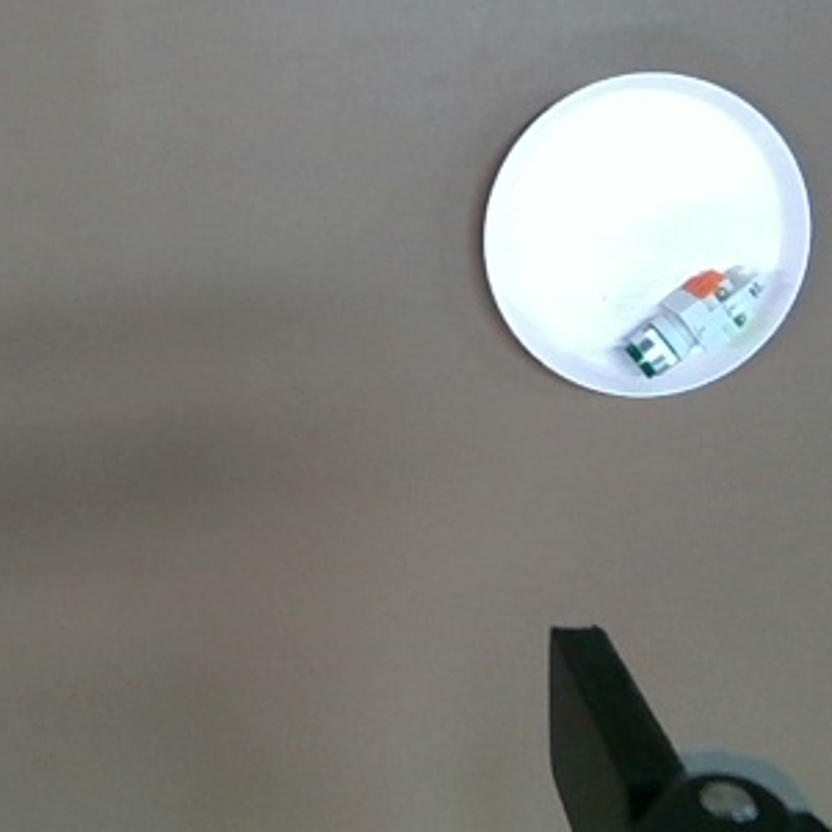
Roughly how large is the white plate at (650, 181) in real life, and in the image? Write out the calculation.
Actual span ≈ 18.6 cm
Edge pixels: (531, 351), (763, 119)
Apparent span = √((763 − 531)² + (351 − 119)²) = 328 px
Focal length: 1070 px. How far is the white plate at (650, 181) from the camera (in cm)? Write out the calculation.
Depth = focal length × actual span ÷ apparent span = 1070 × 18.6 ÷ 328 = 60.7 cm
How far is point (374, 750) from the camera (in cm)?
66.7
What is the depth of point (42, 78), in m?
0.619
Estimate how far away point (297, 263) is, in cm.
63.0
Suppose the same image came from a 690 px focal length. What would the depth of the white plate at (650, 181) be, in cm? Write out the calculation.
Depth = focal length × actual span ÷ apparent span = 690 × 18.6 ÷ 328 = 39.1 cm
